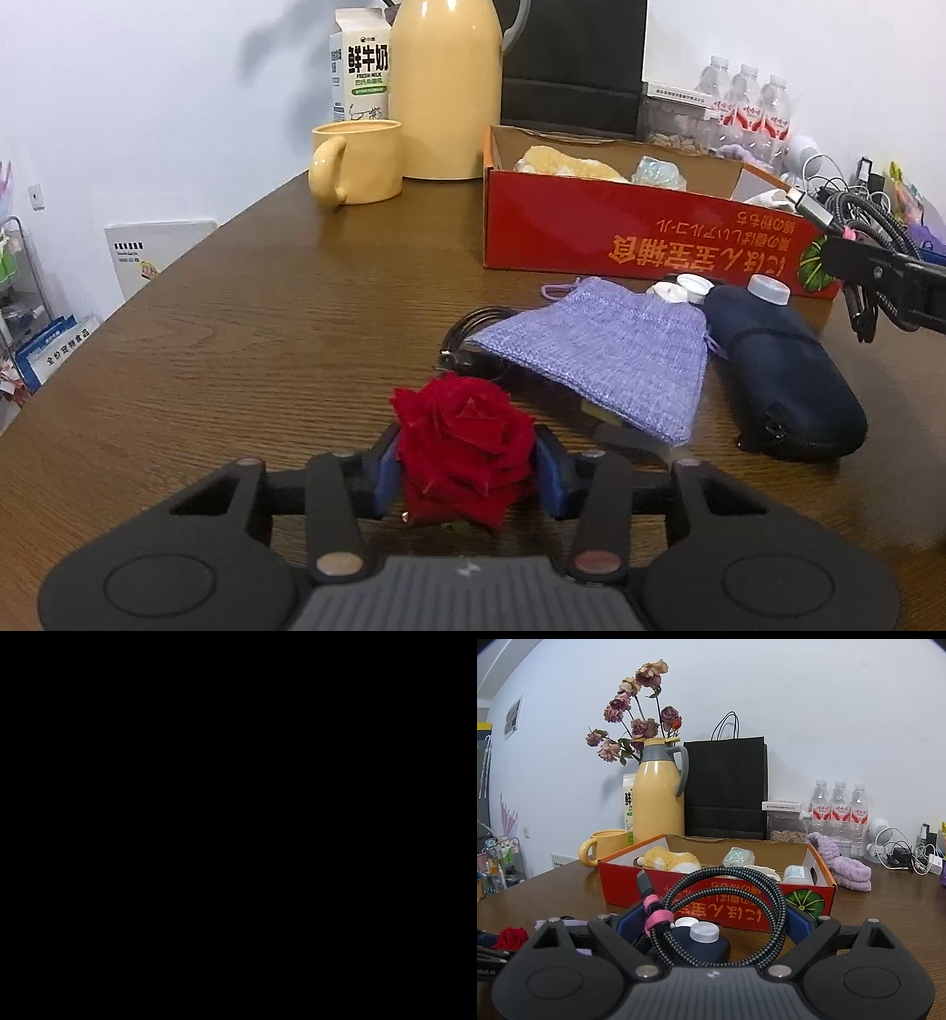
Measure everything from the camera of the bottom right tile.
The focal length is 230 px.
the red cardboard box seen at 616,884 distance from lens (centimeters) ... 30.2
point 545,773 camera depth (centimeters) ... 107.2
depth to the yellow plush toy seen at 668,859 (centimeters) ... 37.3
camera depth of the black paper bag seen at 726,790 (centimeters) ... 63.1
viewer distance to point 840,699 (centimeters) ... 56.0
